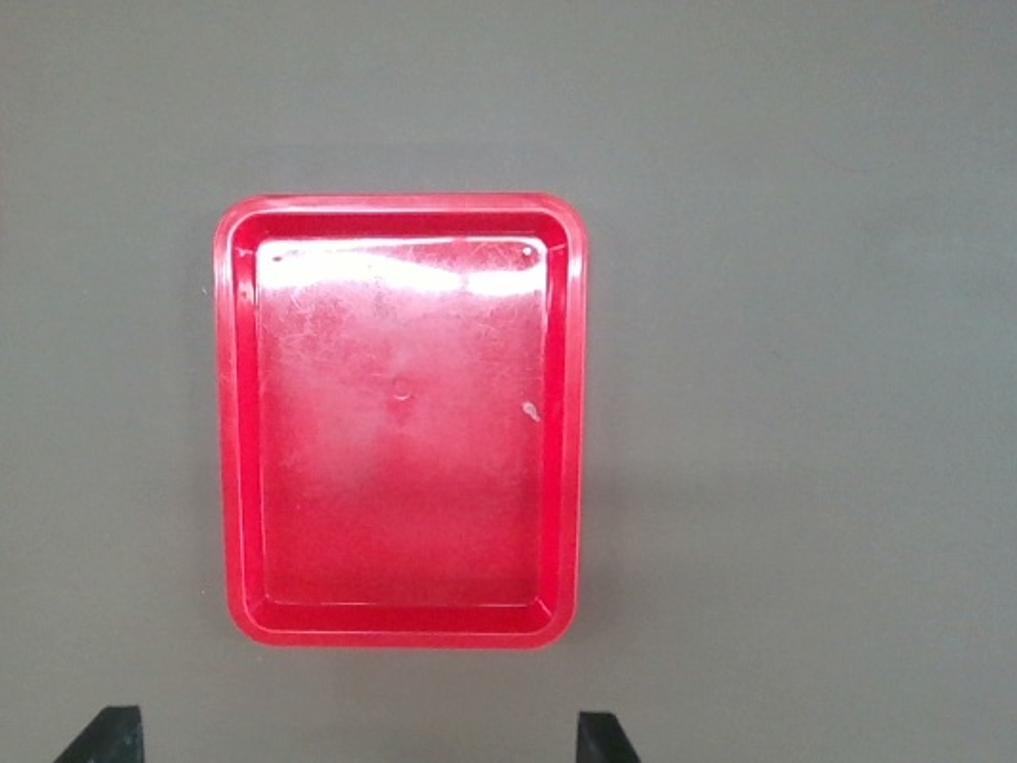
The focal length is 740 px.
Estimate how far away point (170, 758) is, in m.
0.614
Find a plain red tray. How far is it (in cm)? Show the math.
Pixel: (401, 334)
Edges: (400, 197), (400, 645)
Size in the image = 645 - 197 = 448 px
Actual size ≈ 32.8 cm
Distance = focal length × actual size / size in the image = 740 × 32.8 / 448 = 54.2 cm
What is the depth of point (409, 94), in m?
0.530
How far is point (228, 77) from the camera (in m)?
0.533
